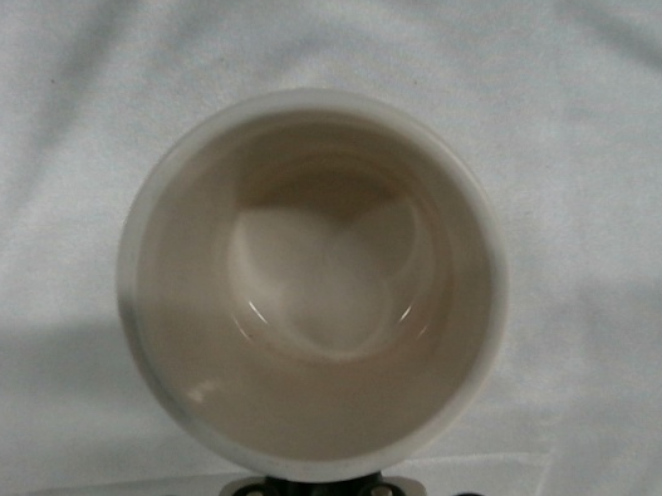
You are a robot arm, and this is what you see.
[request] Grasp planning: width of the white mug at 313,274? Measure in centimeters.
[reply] Around 12.5 cm, I'd say.
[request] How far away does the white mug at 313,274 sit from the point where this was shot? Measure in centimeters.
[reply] Somewhere near 18.7 cm.
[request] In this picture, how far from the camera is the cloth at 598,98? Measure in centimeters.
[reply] Looks like 21.1 cm.
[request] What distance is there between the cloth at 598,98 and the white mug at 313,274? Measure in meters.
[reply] 0.146 m
